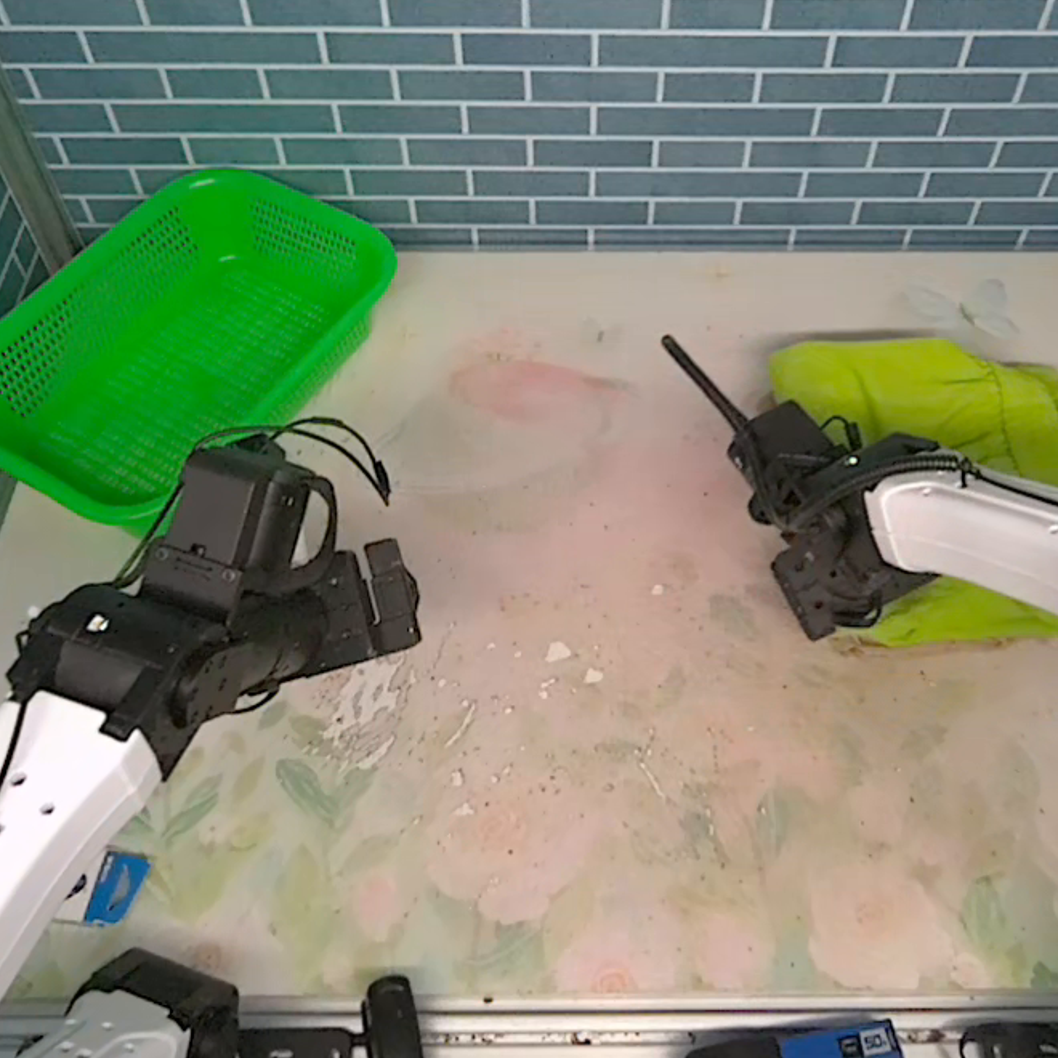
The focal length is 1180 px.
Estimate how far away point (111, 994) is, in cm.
64.5
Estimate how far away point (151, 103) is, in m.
1.15
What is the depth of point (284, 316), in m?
1.20
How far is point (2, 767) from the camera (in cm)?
48.1
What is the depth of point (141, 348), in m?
1.16
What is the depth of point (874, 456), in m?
0.72
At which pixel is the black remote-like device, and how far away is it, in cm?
(393, 1037), 75.0 cm
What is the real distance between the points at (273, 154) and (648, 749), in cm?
69.0
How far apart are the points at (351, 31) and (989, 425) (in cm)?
67.1
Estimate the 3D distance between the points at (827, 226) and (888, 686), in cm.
52.4
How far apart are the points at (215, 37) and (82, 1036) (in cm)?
80.9
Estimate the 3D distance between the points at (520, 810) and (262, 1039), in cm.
22.1
